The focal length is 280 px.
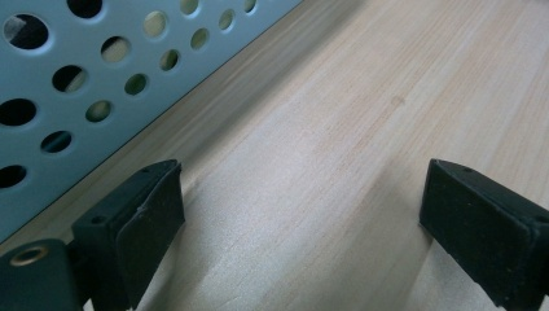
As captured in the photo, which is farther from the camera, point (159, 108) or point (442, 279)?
point (159, 108)

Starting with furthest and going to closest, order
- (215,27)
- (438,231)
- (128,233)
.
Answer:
(215,27), (438,231), (128,233)

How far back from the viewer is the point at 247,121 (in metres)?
0.121

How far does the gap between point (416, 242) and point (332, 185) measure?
35 millimetres

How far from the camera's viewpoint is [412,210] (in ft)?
0.337

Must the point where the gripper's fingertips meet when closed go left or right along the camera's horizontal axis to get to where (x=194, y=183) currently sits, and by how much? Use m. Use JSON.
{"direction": "left", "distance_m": 0.040}

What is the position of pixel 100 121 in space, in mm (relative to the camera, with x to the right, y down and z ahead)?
(-60, -12, 96)

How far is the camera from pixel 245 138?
0.382 feet

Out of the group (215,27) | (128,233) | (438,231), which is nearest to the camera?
(128,233)

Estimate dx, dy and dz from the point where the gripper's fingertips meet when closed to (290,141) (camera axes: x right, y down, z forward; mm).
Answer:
(-3, -13, 2)

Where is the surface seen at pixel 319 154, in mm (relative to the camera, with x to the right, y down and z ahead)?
(18, 0, 113)

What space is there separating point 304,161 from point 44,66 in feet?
0.281

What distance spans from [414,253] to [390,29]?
0.377 feet

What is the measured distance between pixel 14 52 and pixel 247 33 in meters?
0.088

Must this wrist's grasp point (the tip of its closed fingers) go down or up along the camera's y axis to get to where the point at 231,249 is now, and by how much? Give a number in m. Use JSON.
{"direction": "down", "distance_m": 0.024}

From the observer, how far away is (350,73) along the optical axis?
5.27 inches

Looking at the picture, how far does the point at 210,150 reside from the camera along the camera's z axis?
114 millimetres

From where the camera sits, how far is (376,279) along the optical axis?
0.300 ft

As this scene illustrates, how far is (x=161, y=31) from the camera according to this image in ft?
0.309

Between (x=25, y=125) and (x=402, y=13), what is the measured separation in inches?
6.89

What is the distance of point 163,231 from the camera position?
3.03 inches

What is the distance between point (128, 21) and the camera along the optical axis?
0.083 meters

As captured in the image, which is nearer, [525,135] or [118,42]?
[118,42]

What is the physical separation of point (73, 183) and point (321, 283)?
0.311ft

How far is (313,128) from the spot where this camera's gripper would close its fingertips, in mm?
21

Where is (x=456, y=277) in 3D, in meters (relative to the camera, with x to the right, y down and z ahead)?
(0.060, 0.040, 0.091)

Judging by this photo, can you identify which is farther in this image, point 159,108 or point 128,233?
point 159,108
